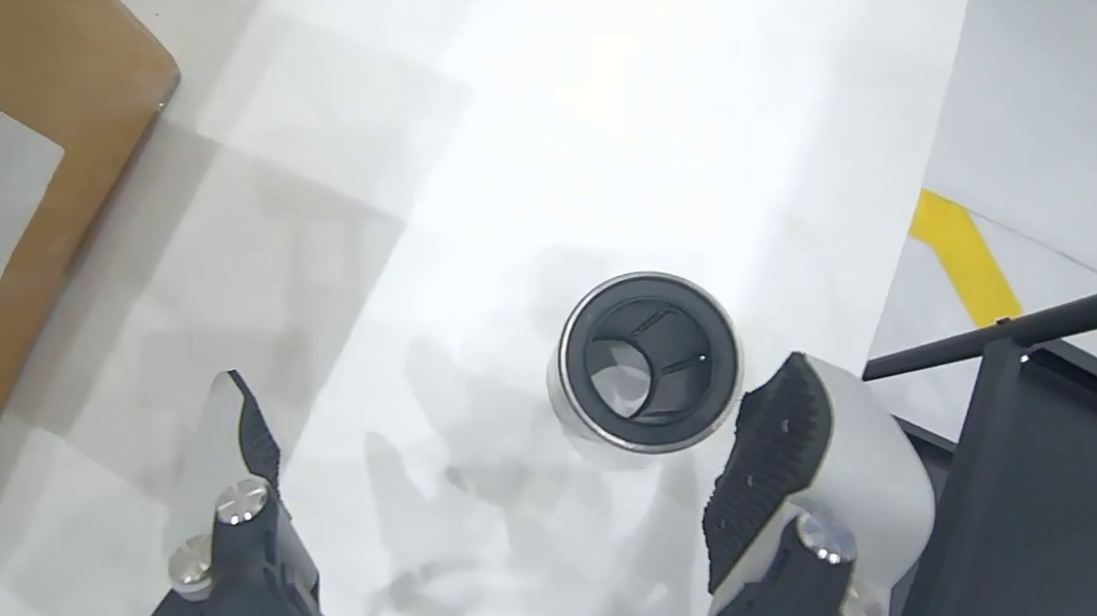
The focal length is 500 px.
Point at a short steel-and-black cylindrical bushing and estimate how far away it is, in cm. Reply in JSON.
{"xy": [664, 392], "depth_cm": 16.0}
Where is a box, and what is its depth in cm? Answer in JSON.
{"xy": [11, 89], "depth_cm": 17.0}
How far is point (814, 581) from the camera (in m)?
0.068
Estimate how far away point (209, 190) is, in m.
0.228
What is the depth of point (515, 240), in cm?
21.6
